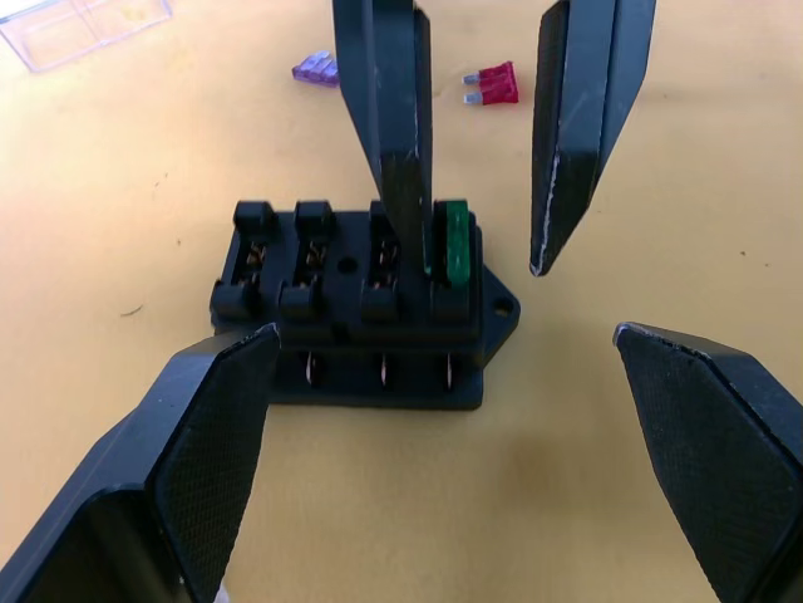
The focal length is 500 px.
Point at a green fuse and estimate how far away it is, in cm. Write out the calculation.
Position in the image: (458, 258)
Endpoints: (456, 200), (458, 287)
Size in the image = √((458 − 456)² + (287 − 200)²) = 87 px
Real size ≈ 2.0 cm
Distance = focal length × real size ÷ size in the image = 500 × 2.0 ÷ 87 = 11.5 cm
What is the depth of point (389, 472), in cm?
12.1
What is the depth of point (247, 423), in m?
0.084
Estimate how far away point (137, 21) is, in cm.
23.2
